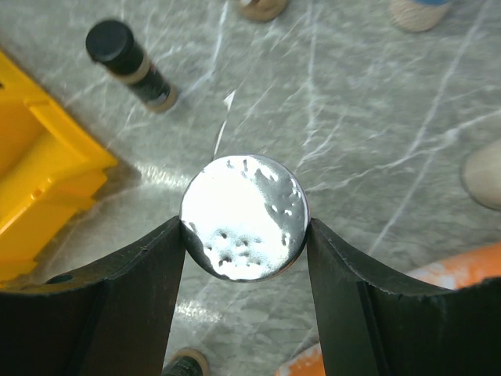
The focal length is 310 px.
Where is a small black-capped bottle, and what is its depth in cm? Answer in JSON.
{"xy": [112, 46], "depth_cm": 24.4}
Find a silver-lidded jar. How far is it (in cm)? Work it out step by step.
Position in the image: (244, 215)
Opposite edges: (182, 226), (308, 209)
Span in pixels = sqrt((308 - 182)^2 + (226 - 209)^2) = 127 px
Actual span: about 5.7 cm
Distance from the camera = focal length * actual span / span in pixels = 310 * 5.7 / 127 = 13.9 cm
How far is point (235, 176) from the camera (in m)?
0.139
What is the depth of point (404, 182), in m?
0.307
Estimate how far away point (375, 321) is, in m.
0.064
